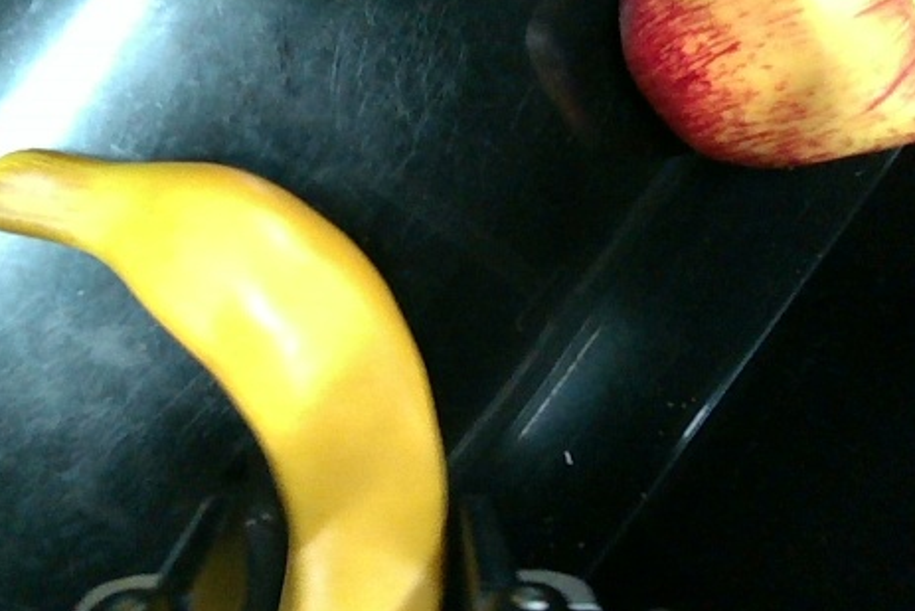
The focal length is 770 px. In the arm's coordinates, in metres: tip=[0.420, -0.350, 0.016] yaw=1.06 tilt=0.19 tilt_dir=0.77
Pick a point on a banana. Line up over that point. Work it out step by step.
Banana: pixel (257, 283)
Going straight down, the gripper lands at: (353, 537)
Gap right in the picture ~ -0.017 m
Gap up in the picture ~ 0.059 m
Picture right, in the arm's axes = (cos(yaw), sin(yaw)) = (cos(1.06), sin(1.06)) = (0.489, 0.872)
Picture up, in the arm's axes = (-sin(yaw), cos(yaw)) = (-0.872, 0.489)
Move = gap right * picture right + gap up * picture up = -0.017 * (0.489, 0.872) + 0.059 * (-0.872, 0.489) = (-0.060, 0.014) m
Target = tip + move = (0.420, -0.350) + (-0.060, 0.014) = (0.360, -0.336) m
Length of the move = sqrt((-0.060)**2 + 0.014**2) = 0.062 m
Lined up to begin with (within 0.02 m)? 0.062 >= 0.02, so no
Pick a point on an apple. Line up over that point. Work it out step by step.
Apple: pixel (823, 6)
Going straight down, the gripper lands at: (353, 537)
Gap right in the picture ~ 0.078 m
Gap up in the picture ~ 0.104 m
Picture right, in the arm's axes = (cos(yaw), sin(yaw)) = (cos(1.06), sin(1.06)) = (0.489, 0.872)
Picture up, in the arm's axes = (-sin(yaw), cos(yaw)) = (-0.872, 0.489)
Move = gap right * picture right + gap up * picture up = 0.078 * (0.489, 0.872) + 0.104 * (-0.872, 0.489) = (-0.053, 0.119) m
Target = tip + move = (0.420, -0.350) + (-0.053, 0.119) = (0.367, -0.231) m
Length of the move = sqrt((-0.053)**2 + 0.119**2) = 0.130 m
Lined up to begin with (within 0.02 m)? 0.130 >= 0.02, so no
